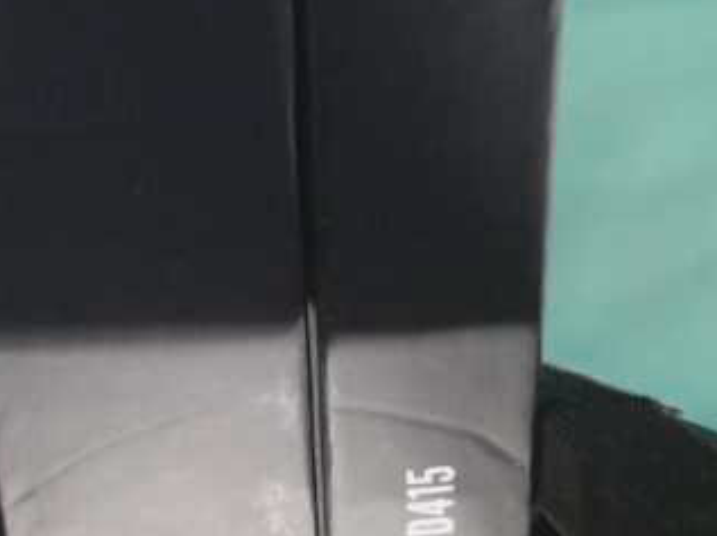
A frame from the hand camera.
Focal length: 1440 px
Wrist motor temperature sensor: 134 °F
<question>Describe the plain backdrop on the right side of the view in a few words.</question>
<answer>A plain teal-green surface.</answer>
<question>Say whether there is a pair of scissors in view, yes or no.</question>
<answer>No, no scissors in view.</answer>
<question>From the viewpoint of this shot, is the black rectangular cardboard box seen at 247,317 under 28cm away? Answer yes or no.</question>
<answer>yes</answer>
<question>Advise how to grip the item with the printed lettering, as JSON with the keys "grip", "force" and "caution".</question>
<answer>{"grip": "close on two opposite flat sides", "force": "gentle to moderate", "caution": "avoid denting the sides or scuffing the shiny surface"}</answer>
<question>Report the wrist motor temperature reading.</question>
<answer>134 °F</answer>
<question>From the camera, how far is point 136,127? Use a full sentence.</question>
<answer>The z-distance from the camera to point 136,127 is 11.6cm.</answer>
